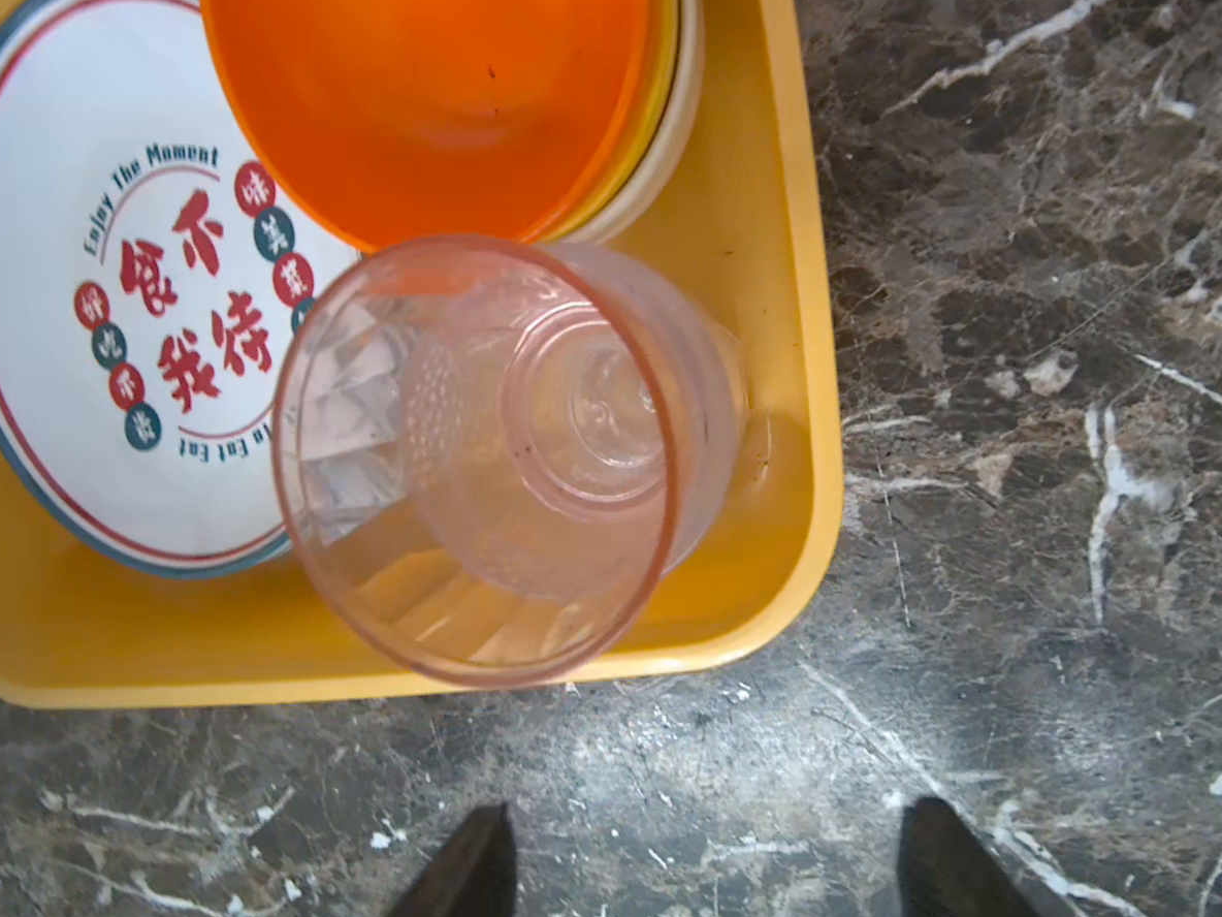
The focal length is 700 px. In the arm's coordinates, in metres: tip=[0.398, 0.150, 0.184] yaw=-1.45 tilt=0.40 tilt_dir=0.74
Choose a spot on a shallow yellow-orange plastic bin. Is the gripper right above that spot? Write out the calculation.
Shallow yellow-orange plastic bin: at (73, 633)
Spot straight below the gripper: (788, 589)
Error right in the picture: about -0.292 m
Error up in the picture: about -0.048 m
Picture right, in the arm's axes = (cos(yaw), sin(yaw)) = (cos(-1.45), sin(-1.45)) = (0.121, -0.993)
Picture up, in the arm's axes = (-sin(yaw), cos(yaw)) = (0.993, 0.121)
Move = error right * picture right + error up * picture up = -0.292 * (0.121, -0.993) + (-0.048) * (0.993, 0.121) = (-0.083, 0.284) m
Goal = tip + move = (0.398, 0.150) + (-0.083, 0.284) = (0.315, 0.434) m
Length of the move = sqrt((-0.083)^2 + 0.284^2) = 0.296 m
Lined up (within 0.02 m)? 0.296 >= 0.02, so no
